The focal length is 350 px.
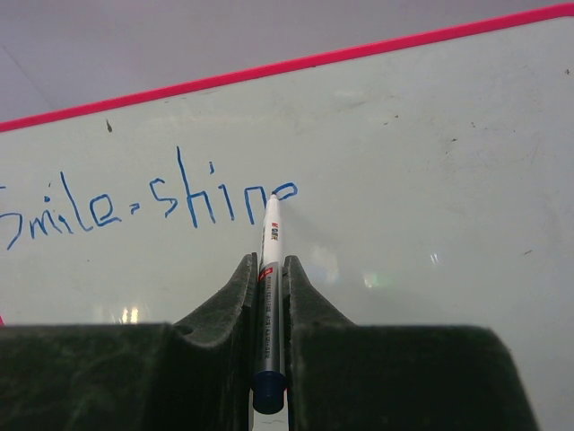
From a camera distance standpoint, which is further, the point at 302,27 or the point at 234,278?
the point at 302,27

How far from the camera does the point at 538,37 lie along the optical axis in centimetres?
15.4

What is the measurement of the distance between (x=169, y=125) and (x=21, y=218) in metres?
0.126

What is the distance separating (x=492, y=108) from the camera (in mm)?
162

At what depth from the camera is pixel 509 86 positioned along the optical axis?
0.523ft

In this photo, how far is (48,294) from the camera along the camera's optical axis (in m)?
0.240

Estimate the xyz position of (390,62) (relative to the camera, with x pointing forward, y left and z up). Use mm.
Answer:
(166, -48, 74)

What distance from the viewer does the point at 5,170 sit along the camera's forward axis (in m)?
0.221

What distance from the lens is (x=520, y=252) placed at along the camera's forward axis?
0.580 ft

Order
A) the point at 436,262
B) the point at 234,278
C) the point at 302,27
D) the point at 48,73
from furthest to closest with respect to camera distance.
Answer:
1. the point at 48,73
2. the point at 302,27
3. the point at 436,262
4. the point at 234,278

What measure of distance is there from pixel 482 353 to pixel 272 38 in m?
0.528

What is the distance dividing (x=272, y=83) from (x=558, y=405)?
0.779 feet

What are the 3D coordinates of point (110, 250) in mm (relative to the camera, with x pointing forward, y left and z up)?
(222, 114, -20)

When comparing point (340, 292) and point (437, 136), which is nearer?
point (437, 136)

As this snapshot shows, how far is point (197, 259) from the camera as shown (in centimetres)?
21.2

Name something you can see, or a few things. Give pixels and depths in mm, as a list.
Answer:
- white marker (270,237): 157 mm

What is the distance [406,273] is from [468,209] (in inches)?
1.79

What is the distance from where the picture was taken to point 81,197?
0.706 ft
